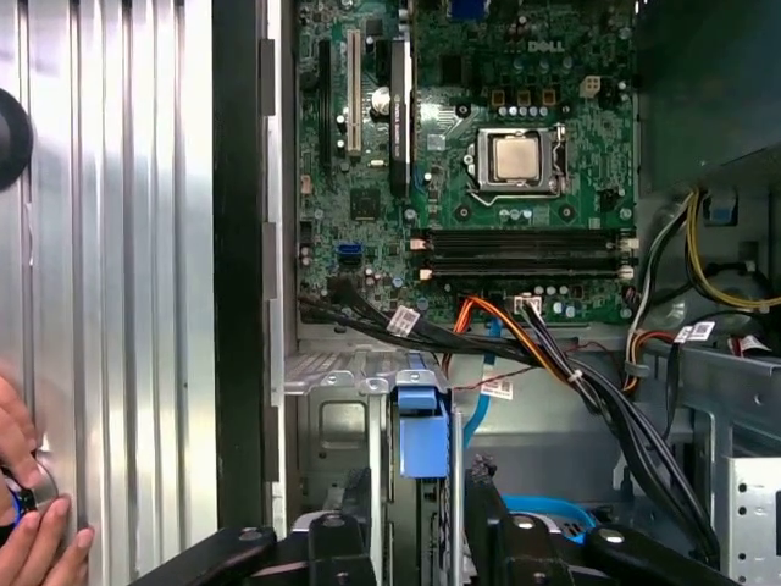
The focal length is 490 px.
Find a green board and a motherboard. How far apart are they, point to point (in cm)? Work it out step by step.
Green board: pixel (470, 61), depth ≈ 34.8 cm
Motherboard: pixel (467, 165), depth ≈ 34.8 cm
Offset in the image plane ≈ 7.6 cm
Depth offset = 34.8 - 34.8 = 0.0 cm
Total distance = sqrt(offset in the image plane^2 + depth offset^2) = sqrt(7.6^2 + 0.0^2) = 7.6 cm
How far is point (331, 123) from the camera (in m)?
0.346
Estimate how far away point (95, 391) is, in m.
0.371
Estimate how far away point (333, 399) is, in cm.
36.6
